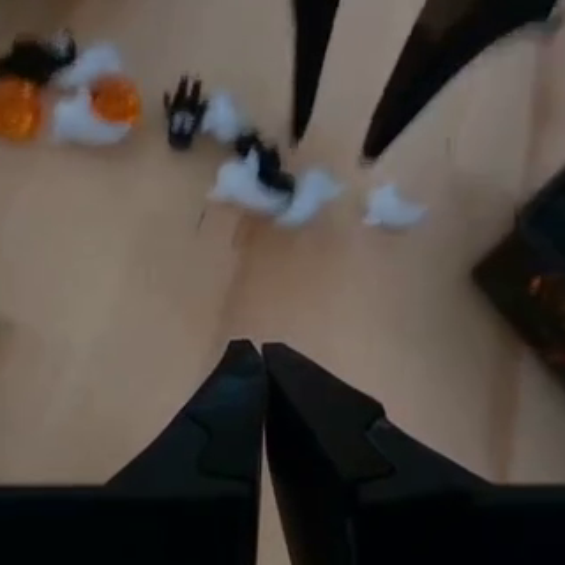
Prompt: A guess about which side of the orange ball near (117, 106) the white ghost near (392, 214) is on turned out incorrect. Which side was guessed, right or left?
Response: Left.

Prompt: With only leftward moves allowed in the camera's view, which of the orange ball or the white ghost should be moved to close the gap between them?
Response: The white ghost.

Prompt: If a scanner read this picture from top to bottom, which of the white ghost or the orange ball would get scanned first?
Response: The orange ball.

